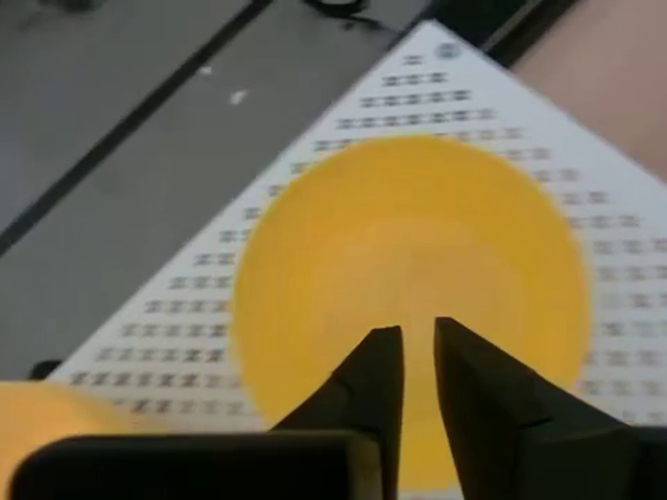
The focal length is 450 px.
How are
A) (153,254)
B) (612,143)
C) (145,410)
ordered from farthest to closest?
(153,254) > (612,143) > (145,410)

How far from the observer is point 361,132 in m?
0.23

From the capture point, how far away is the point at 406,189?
191 millimetres

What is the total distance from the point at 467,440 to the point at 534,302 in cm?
11.0

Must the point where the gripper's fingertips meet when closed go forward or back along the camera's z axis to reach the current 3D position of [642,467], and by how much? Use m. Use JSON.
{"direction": "back", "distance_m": 0.074}

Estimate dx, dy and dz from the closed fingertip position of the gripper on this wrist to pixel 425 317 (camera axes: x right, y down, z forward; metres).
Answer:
(0.019, 0.008, 0.076)

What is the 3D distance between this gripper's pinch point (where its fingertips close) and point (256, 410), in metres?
0.12

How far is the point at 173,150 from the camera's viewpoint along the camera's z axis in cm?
153.4

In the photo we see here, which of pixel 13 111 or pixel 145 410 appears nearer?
pixel 145 410

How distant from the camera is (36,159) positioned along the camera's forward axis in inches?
66.11

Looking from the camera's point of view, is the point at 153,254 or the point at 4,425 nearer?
the point at 4,425

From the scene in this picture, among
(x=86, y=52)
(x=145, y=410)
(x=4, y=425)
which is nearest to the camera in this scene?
(x=4, y=425)

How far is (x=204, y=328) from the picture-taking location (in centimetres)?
21.7

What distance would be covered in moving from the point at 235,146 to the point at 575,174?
1.38 meters

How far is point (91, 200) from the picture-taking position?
61.34 inches

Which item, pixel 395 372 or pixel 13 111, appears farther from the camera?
pixel 13 111

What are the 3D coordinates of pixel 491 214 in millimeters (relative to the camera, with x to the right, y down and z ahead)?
(66, -15, 182)

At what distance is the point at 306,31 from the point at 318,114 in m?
0.34

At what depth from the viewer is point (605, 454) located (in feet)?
0.13

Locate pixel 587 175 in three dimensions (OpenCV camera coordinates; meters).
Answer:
(0.113, -0.033, 0.192)

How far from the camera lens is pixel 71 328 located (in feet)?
4.70

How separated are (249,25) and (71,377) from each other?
1.63m

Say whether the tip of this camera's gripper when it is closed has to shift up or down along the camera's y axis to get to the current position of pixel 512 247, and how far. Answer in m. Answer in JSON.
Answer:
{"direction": "up", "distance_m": 0.021}

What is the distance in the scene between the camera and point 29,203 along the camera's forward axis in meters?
1.62

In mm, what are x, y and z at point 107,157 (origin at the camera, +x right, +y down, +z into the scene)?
(-763, -314, 1593)

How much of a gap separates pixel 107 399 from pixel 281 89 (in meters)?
1.41

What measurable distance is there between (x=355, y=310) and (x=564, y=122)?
130mm
